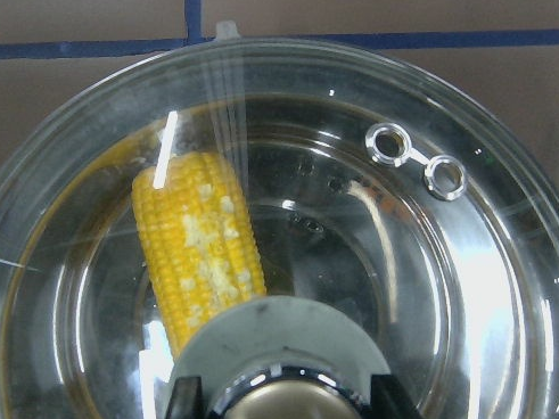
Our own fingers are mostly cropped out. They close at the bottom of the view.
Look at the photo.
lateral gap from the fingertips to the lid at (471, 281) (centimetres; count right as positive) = +9
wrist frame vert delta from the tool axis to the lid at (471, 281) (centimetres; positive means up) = +2
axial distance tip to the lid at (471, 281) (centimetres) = 8
